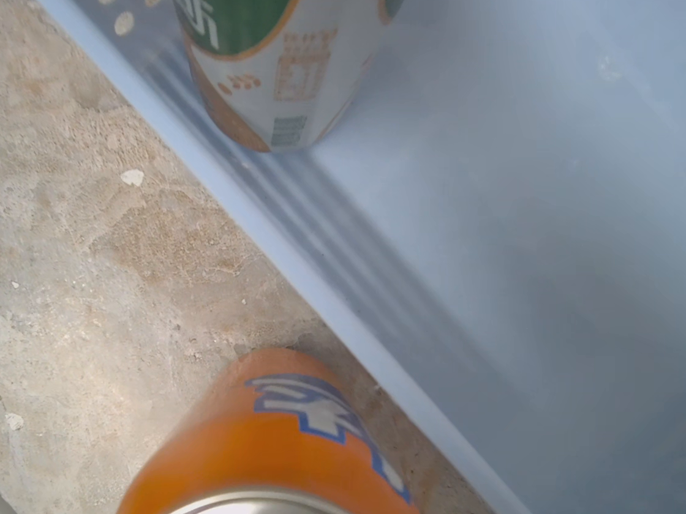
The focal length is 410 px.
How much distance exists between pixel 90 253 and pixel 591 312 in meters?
0.216

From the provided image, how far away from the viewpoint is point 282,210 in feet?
0.581

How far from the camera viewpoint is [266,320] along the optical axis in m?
0.175

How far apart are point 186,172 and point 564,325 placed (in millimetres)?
173

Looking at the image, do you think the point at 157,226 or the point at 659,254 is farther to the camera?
the point at 659,254

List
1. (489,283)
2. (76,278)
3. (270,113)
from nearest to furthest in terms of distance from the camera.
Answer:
(270,113)
(76,278)
(489,283)

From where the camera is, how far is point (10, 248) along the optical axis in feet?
0.513

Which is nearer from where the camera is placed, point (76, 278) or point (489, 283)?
point (76, 278)

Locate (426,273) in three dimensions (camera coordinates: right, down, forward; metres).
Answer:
(0.033, 0.008, 0.186)

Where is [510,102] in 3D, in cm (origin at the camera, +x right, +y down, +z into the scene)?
(6.7, -5.8, 19.9)

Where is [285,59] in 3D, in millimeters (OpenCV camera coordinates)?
(-15, -44, 105)

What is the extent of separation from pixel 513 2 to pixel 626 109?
0.209 ft

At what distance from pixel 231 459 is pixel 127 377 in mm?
120

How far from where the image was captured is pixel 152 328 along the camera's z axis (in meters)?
0.165

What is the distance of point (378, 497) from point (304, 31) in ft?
0.293

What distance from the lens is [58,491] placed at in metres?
0.151

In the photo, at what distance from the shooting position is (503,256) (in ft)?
0.630

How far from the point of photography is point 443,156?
19.1 cm

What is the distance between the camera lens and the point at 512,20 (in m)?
0.202

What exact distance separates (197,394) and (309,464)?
113mm

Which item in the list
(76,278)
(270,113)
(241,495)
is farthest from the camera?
(76,278)

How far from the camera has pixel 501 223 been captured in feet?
0.634
